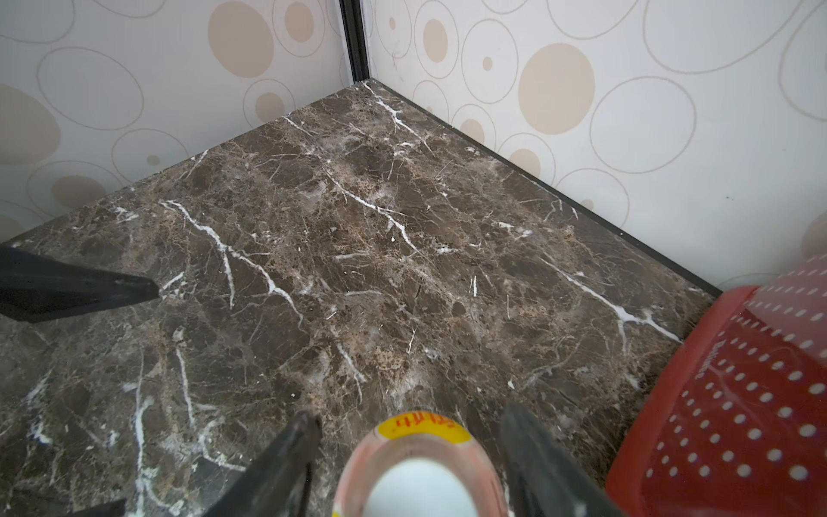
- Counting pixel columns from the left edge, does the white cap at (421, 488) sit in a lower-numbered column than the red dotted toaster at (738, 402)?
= yes
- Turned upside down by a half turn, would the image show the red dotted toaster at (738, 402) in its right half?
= no
